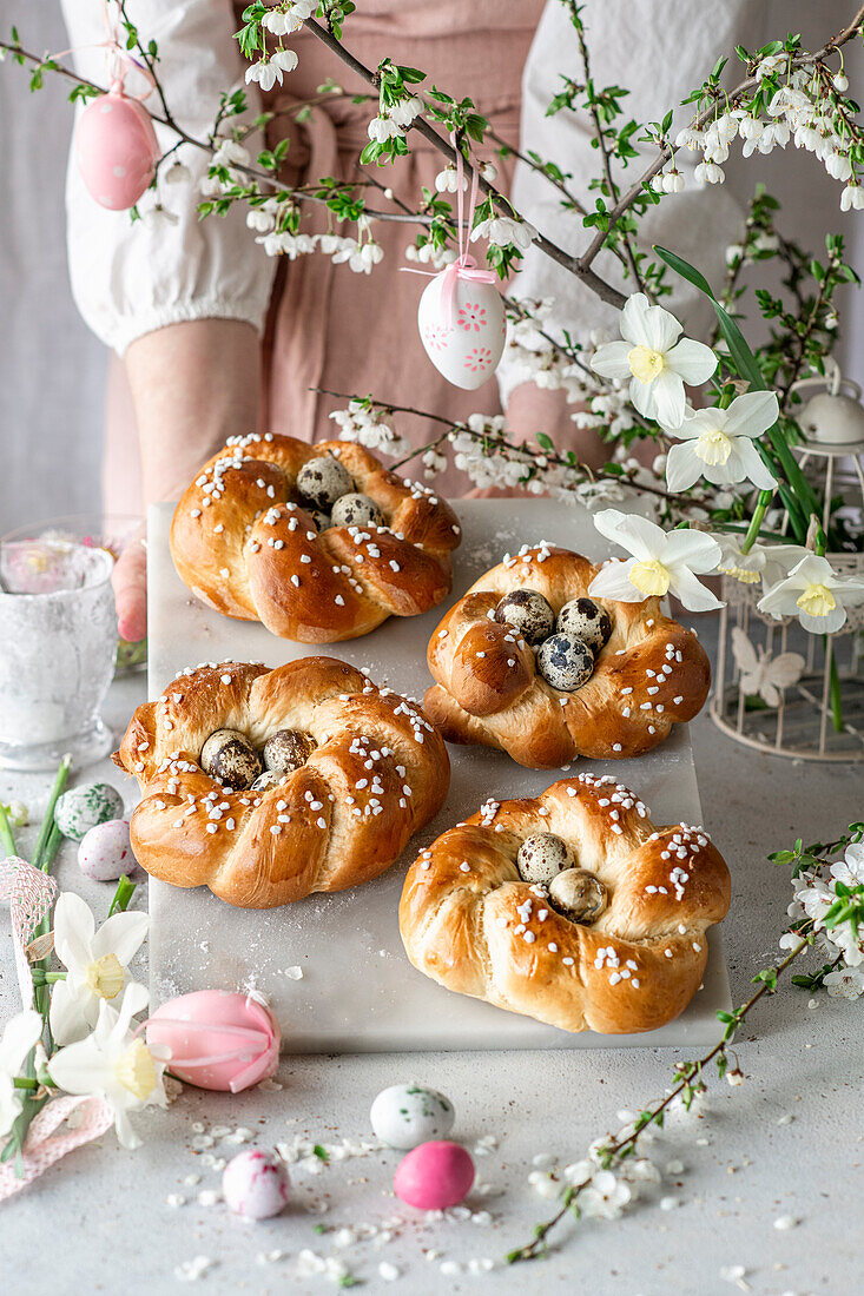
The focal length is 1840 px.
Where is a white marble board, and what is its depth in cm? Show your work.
Pixel: (365, 916)
Endpoints: (397, 1047), (460, 503)
Size in pixels = sqrt((460 - 397)^2 + (1047 - 503)^2) = 548 px
Physical size: about 25.1 cm
Distance = focal length * physical size / size in pixels = 1840 * 25.1 / 548 = 84.3 cm
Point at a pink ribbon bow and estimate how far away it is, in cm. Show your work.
Pixel: (463, 258)
Endpoints: (450, 325), (453, 131)
Size in pixels = sqrt((453 - 450)^2 + (325 - 131)^2) = 194 px
Physical size: about 9.5 cm
Distance = focal length * physical size / size in pixels = 1840 * 9.5 / 194 = 90.1 cm
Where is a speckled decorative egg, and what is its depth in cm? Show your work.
Pixel: (410, 1115)
Endpoints: (370, 1117), (454, 1113)
Size in pixels = sqrt((454 - 370)^2 + (1117 - 1113)^2) = 84 px
Physical size: about 3.5 cm
Distance = focal length * physical size / size in pixels = 1840 * 3.5 / 84 = 76.7 cm
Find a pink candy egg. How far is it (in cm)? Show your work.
Pixel: (217, 1038)
Endpoints: (146, 1023), (278, 1053)
Size in pixels = sqrt((278 - 146)^2 + (1053 - 1023)^2) = 135 px
Physical size: about 5.7 cm
Distance = focal length * physical size / size in pixels = 1840 * 5.7 / 135 = 77.7 cm
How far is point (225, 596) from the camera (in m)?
0.950
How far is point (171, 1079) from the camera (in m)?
0.788
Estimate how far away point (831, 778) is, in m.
1.051
